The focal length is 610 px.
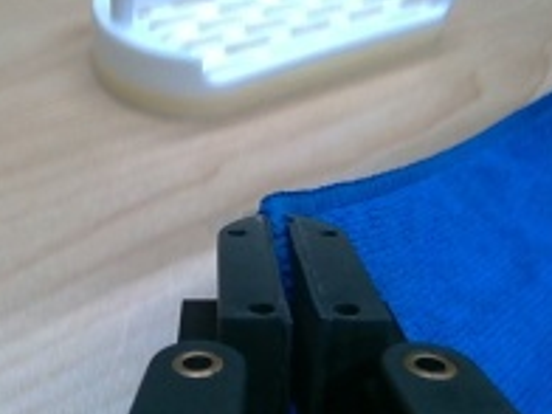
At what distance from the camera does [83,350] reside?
0.146m

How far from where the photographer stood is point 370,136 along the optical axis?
228 millimetres

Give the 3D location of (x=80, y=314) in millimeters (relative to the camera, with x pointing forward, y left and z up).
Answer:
(152, 50, -28)

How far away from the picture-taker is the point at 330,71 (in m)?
0.243

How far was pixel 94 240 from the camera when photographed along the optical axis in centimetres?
17.0

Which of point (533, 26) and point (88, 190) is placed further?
point (533, 26)

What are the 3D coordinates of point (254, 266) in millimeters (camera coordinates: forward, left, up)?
(94, 3, -9)

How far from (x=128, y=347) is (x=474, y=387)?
0.329 feet

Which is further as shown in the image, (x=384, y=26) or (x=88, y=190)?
(x=384, y=26)

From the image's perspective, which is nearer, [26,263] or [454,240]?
[26,263]

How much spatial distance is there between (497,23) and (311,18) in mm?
108

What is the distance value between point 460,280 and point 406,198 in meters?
0.031

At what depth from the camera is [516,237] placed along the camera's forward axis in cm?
19.8

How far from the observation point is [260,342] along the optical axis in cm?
8.0

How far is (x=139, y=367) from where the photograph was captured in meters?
0.146

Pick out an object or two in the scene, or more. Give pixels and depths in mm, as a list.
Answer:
- white rack (283,15): 255 mm

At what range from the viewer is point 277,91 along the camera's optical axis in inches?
9.02
